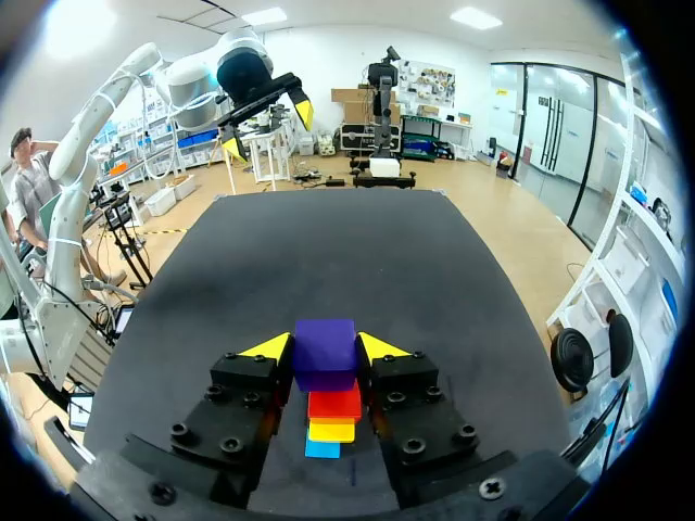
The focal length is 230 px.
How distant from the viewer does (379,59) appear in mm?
2778

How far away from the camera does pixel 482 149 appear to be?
11.818 feet

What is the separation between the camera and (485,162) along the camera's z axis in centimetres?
347.8

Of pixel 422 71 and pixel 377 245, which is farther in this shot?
pixel 422 71

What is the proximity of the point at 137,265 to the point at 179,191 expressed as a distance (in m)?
1.37

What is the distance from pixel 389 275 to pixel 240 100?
360mm

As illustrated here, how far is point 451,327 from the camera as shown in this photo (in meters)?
0.27

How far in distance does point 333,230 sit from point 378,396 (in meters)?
0.41

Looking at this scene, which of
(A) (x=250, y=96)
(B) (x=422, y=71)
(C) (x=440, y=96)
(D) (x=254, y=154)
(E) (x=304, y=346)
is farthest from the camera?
(C) (x=440, y=96)

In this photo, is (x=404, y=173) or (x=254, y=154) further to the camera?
(x=404, y=173)

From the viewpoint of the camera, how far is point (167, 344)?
9.89 inches

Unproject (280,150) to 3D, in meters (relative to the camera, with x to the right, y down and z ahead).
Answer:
(-0.697, -1.361, 2.755)

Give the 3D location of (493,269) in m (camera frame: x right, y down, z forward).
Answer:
(0.294, 0.030, 0.349)

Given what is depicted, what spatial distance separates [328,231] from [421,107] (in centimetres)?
412.5

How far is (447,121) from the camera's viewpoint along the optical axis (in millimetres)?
3275

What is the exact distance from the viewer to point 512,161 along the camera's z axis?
9.522 ft

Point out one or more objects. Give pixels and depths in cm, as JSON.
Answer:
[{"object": "purple cube", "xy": [327, 345], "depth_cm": 10.1}]

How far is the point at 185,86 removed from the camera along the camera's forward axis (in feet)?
0.89
